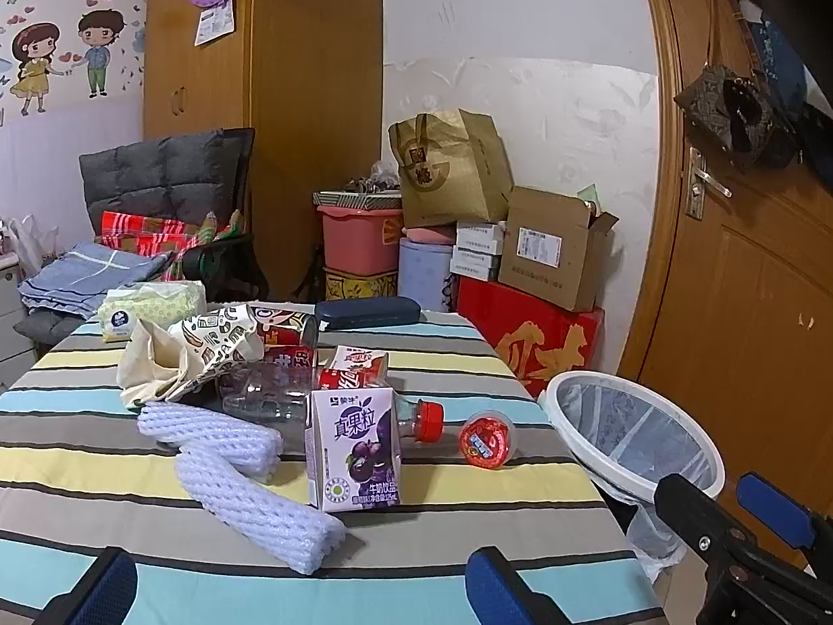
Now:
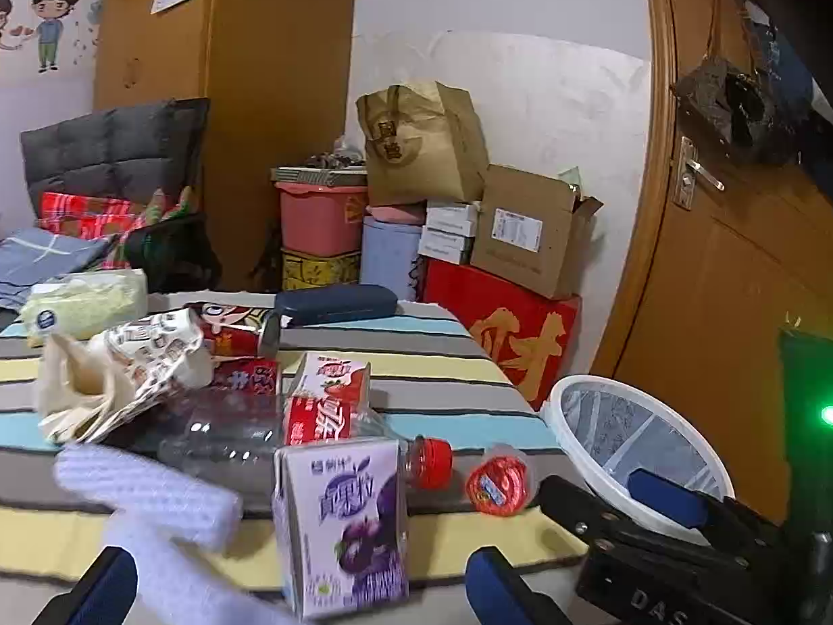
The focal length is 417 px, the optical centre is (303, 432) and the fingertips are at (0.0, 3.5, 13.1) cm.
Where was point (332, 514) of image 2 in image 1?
[344, 435]
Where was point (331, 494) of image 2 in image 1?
[343, 420]
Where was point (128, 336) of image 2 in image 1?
[200, 324]
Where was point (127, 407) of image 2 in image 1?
[198, 375]
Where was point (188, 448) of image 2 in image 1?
[245, 404]
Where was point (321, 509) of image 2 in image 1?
[337, 431]
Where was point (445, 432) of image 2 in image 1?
[444, 404]
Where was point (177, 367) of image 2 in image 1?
[238, 344]
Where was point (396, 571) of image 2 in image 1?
[392, 483]
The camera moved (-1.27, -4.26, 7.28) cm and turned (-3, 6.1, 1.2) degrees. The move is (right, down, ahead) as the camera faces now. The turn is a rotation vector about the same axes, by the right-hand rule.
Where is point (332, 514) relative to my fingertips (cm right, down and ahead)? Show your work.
Match in image 1: (344, 435)
Lens distortion: small
Without the rotation = (344, 435) rotated by (3, -6.1, -1.2) degrees = (299, 413)
Parallax in y = 413 - 514 = -101 px
Pixels from centre = 413 - 432 = -19 px
Depth = (focal length * move down - pixels from centre * move ahead) / parallax = (417 * (-4.26) - (-19) * 7.28) / (-101) = (-1776.42 - (-138.32)) / (-101) = -1638.1 / (-101) = 16.2 cm
Right of the camera = (x - centre x) * depth / focal length = (332 - 303) * 16.2 / 417 = 1.1 cm
Down from the camera = (y - centre y) * depth / focal length = (514 - 432) * 16.2 / 417 = 3.2 cm
Offset = (right, down, depth) - fingertips = (1.1, 3.2, 16.2) - (0.0, 3.5, 13.1) = (1.1, -0.3, 3.1) cm
Would closing now pinch that exact spot? no
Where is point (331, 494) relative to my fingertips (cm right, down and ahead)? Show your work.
Match in image 1: (343, 420)
Lens distortion: small
Without the rotation = (343, 420) rotated by (3, -6.1, -1.2) degrees = (298, 398)
Parallax in y = 398 - 494 = -96 px
Pixels from centre = 398 - 432 = -34 px
Depth = (focal length * move down - pixels from centre * move ahead) / parallax = (417 * (-4.26) - (-34) * 7.28) / (-96) = (-1776.42 - (-247.52)) / (-96) = -1528.9 / (-96) = 15.9 cm
Right of the camera = (x - centre x) * depth / focal length = (331 - 303) * 15.9 / 417 = 1.1 cm
Down from the camera = (y - centre y) * depth / focal length = (494 - 432) * 15.9 / 417 = 2.4 cm
Offset = (right, down, depth) - fingertips = (1.1, 2.4, 15.9) - (0.0, 3.5, 13.1) = (1.1, -1.1, 2.8) cm
Would closing now pinch that exact spot? no
